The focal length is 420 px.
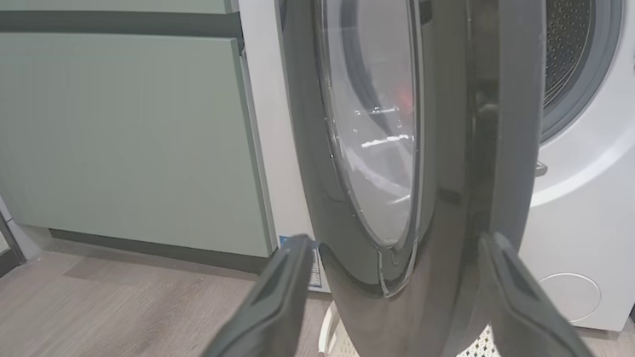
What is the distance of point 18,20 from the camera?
0.781m

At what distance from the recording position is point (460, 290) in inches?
5.75

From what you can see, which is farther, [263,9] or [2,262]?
[2,262]

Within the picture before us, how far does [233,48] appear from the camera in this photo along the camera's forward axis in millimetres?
649

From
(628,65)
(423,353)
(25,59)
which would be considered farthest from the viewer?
(25,59)

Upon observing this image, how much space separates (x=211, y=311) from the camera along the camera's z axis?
845mm

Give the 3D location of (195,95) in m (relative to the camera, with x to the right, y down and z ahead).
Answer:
(-0.180, -0.124, 0.709)

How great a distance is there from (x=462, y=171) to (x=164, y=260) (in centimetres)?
98.5

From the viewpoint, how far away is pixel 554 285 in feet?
2.031

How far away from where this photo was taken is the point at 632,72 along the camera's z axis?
46.8cm

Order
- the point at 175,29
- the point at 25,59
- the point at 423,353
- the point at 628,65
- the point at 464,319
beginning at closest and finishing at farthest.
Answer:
the point at 464,319, the point at 423,353, the point at 628,65, the point at 175,29, the point at 25,59

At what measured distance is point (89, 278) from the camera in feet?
3.220

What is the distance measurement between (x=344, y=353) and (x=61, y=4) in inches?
25.88

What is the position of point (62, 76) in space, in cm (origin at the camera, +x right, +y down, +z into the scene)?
(-40.2, -16.1, 78.1)

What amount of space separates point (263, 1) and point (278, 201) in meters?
0.303

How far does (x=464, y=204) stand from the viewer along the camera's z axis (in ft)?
0.422

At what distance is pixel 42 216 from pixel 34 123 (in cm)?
22.7

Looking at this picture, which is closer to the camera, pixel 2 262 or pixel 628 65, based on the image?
pixel 628 65

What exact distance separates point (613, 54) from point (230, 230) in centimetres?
67.4

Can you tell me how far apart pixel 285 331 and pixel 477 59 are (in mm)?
89

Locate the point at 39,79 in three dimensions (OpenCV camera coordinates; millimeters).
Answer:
(-449, -159, 803)

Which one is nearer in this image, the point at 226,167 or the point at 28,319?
the point at 226,167

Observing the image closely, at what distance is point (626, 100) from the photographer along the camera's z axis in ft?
1.582
